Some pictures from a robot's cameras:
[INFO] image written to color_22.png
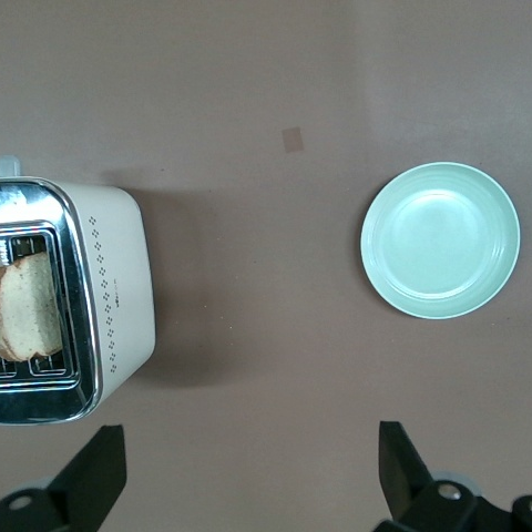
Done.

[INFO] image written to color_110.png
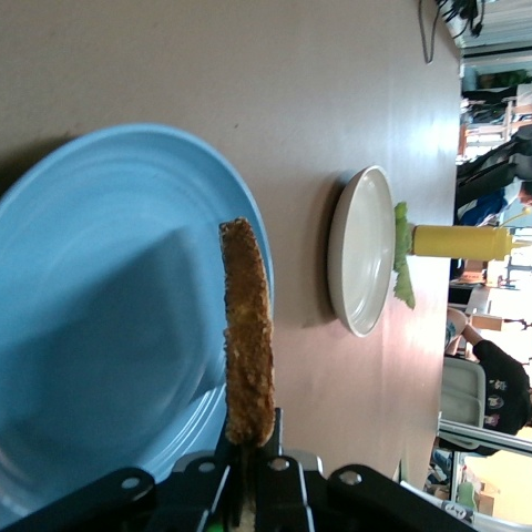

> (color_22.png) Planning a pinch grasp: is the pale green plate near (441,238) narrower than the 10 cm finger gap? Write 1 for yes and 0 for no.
0
